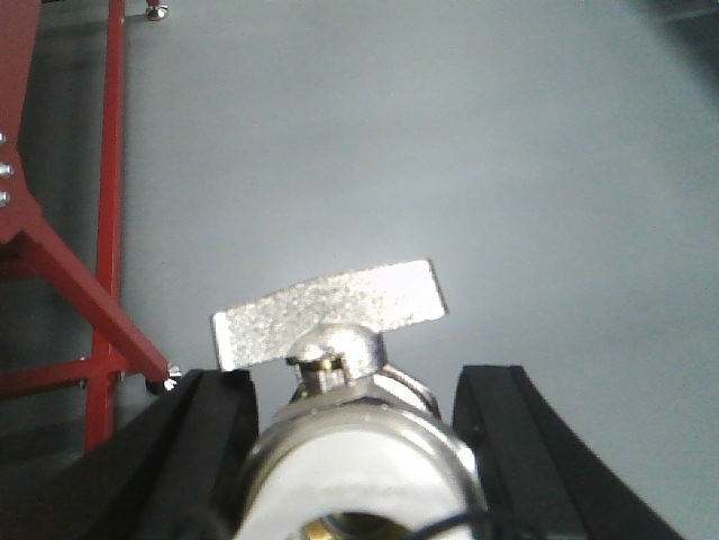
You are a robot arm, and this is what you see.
Estimate the camera's range to pixel column 116, row 198. Use m. Roughly is fine.
Answer:
I'd estimate 1.3m.
What distance is pixel column 519, row 231 from the camera at (m)? Roughly is fine.
Answer:
Close to 1.4m.
Determine whether the metal valve at column 360, row 450 is positioned at a distance of less than 0.2m from the camera. (yes/no)
Answer:
Yes
Would pixel column 142, row 62 be farther from the viewpoint than pixel column 157, row 358? (yes/no)
Answer:
Yes
Depth to pixel column 525, row 51, please. Use m. Roughly is fine.
Answer:
1.7m from the camera.
Can you tell if pixel column 52, row 457 is closer to the camera than pixel column 560, row 174? (yes/no)
Answer:
Yes
